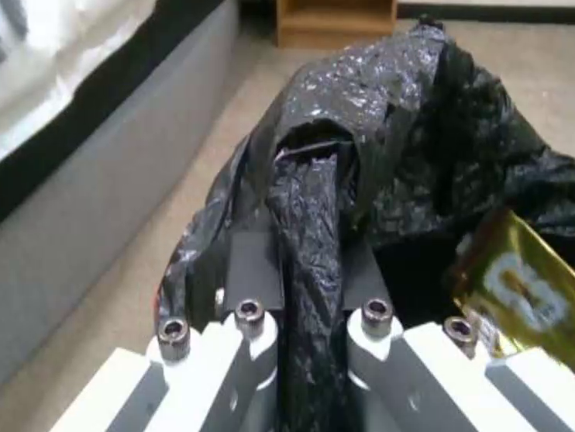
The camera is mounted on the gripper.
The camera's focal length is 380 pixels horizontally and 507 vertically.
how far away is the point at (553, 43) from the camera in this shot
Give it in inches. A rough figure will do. About 53 inches from the camera.
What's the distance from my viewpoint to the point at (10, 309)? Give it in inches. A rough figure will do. Its depth is about 19 inches.
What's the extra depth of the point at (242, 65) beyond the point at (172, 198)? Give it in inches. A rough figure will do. The gap is 19 inches.
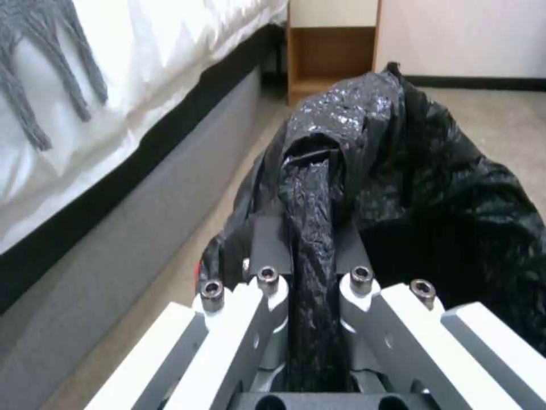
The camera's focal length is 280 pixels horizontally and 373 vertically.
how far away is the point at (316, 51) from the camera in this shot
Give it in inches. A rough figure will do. About 60 inches from the camera.
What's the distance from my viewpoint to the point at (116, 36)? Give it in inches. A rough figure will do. Its depth is about 16 inches.
